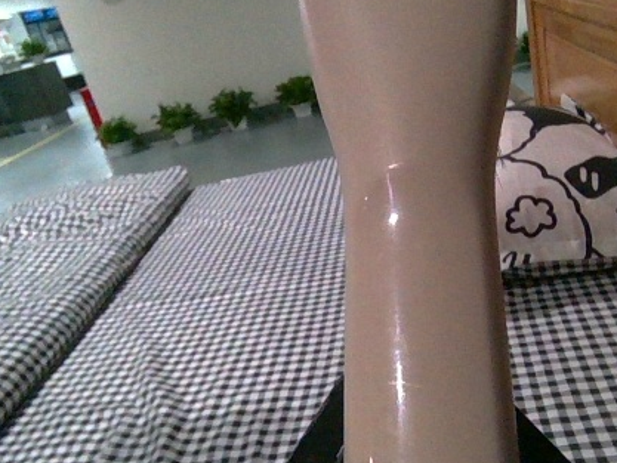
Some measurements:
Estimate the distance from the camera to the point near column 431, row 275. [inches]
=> 3.2 inches.
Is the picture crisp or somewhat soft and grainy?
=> Somewhat soft and grainy
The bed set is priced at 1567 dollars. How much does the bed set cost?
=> 1567 dollars
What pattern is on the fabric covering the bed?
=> Black and white checks
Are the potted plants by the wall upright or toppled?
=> Upright
